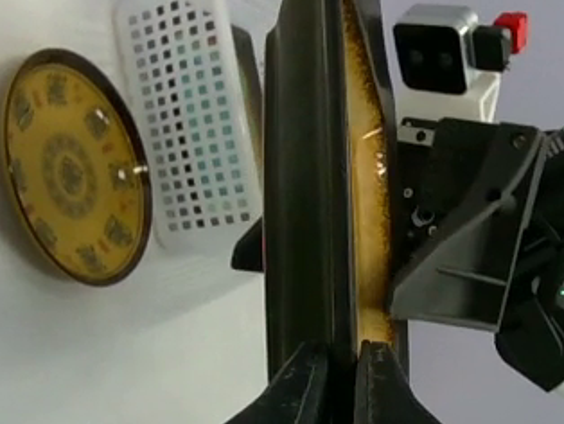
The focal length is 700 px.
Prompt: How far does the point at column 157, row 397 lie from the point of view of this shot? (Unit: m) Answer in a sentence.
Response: From the lens, the point at column 157, row 397 is about 0.520 m away.

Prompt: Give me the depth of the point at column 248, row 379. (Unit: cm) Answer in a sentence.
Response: The point at column 248, row 379 sits 68.1 cm from the camera.

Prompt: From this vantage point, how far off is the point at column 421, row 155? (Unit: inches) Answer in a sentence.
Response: The distance from the camera to the point at column 421, row 155 is 14.8 in.

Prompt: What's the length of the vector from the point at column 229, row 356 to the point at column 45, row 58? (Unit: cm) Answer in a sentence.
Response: As the crow flies, the point at column 229, row 356 to the point at column 45, row 58 is 31.2 cm.

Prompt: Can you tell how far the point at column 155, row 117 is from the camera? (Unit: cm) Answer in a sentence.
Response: From the lens, the point at column 155, row 117 is about 54.2 cm away.

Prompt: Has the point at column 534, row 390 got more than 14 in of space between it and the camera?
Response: yes

